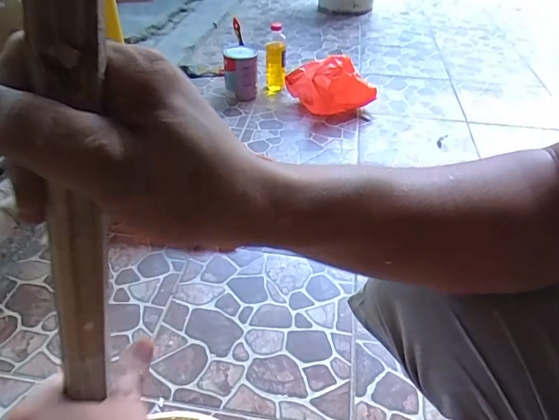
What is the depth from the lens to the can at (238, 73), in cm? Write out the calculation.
Edges: (240, 45), (240, 101)
Actual span parallel to the image plane ≈ 16.2 cm
Span in pixels = 101 − 45 = 56 px
Focal length ≈ 430 px
Depth = focal length × actual span ÷ span in pixels = 430 × 16.2 ÷ 56 = 124.4 cm
